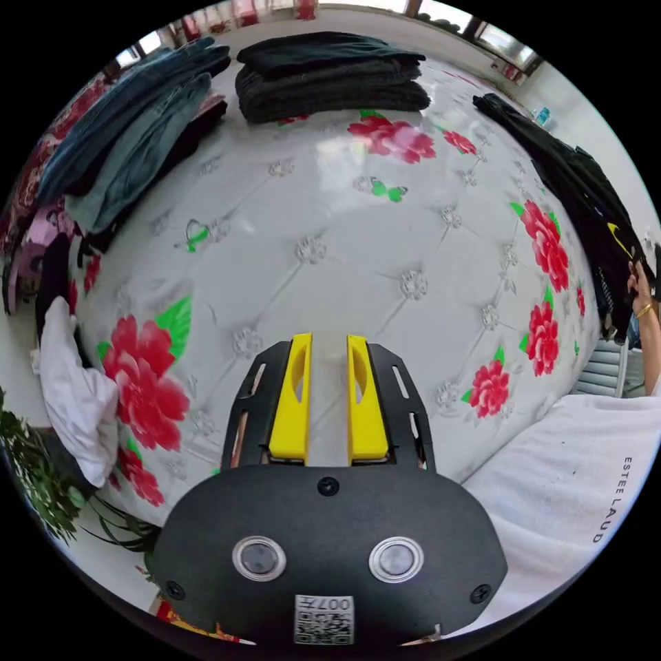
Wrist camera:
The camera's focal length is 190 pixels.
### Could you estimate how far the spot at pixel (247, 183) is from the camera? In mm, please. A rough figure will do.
I'd estimate 212 millimetres.

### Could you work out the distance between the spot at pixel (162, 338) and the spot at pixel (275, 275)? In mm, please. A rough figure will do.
Roughly 186 millimetres in a straight line.

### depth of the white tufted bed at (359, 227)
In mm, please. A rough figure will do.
221 millimetres, roughly.

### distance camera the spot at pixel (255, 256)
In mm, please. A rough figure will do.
Roughly 214 millimetres from the viewpoint.

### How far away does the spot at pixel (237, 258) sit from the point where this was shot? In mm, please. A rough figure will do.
Depth: 212 millimetres.

